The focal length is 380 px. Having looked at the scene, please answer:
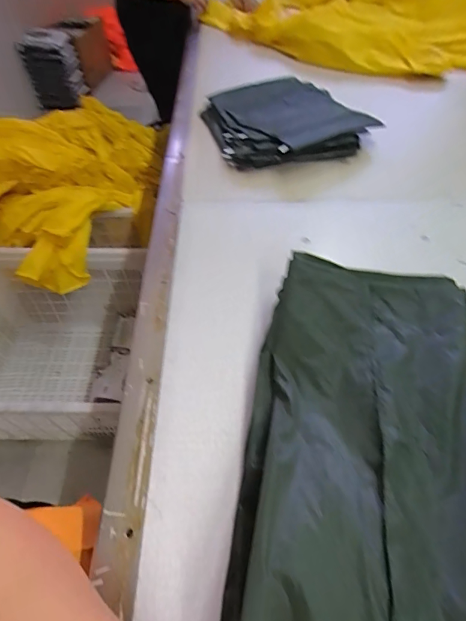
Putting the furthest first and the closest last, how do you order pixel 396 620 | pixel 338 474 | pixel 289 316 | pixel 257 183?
1. pixel 257 183
2. pixel 289 316
3. pixel 338 474
4. pixel 396 620

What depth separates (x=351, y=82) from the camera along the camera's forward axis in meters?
1.116

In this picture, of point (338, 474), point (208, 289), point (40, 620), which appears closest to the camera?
point (40, 620)

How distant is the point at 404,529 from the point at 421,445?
0.305 ft

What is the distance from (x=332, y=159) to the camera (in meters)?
0.859

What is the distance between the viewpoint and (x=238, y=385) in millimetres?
519

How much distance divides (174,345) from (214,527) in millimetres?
246

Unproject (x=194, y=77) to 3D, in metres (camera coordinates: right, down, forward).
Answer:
(-0.112, -0.684, 1.103)

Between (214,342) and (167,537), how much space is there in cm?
25.7

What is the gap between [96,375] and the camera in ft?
4.345

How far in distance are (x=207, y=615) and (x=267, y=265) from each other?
1.579 feet

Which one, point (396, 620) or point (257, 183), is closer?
point (396, 620)

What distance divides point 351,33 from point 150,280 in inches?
42.56

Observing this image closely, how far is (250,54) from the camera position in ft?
3.866

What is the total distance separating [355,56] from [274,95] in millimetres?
331

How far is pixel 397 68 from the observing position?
1.115 metres

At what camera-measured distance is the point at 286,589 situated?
0.291m

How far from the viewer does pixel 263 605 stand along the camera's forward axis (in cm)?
28.7

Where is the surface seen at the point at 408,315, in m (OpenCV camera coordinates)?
(0.242, 0.006, 0.520)

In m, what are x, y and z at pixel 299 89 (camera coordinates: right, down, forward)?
(0.186, -0.614, 1.044)

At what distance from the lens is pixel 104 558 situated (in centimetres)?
39.0

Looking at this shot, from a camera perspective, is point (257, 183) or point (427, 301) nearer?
point (427, 301)

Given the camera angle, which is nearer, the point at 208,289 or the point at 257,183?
the point at 208,289
